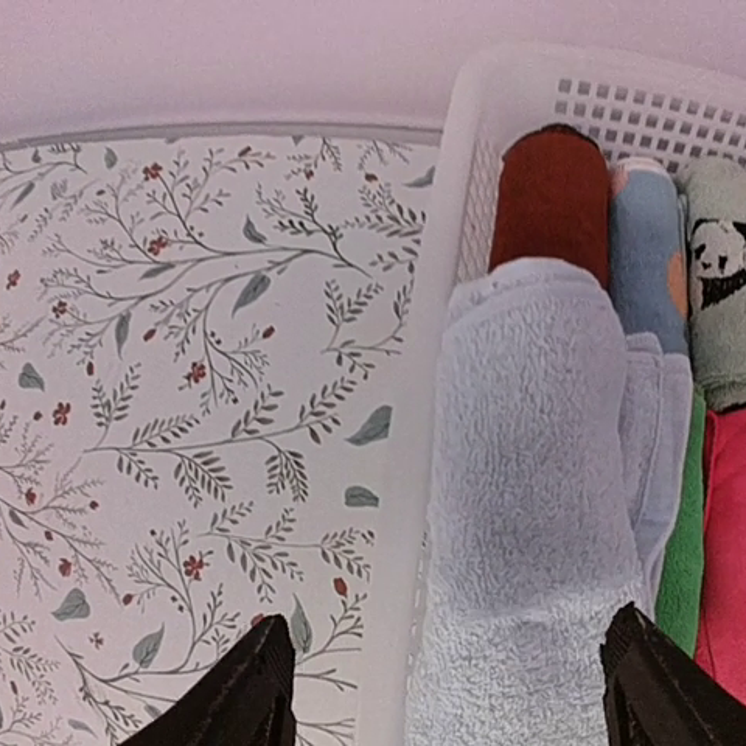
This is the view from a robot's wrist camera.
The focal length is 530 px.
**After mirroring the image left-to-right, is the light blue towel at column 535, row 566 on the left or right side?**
left

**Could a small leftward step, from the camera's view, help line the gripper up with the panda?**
no

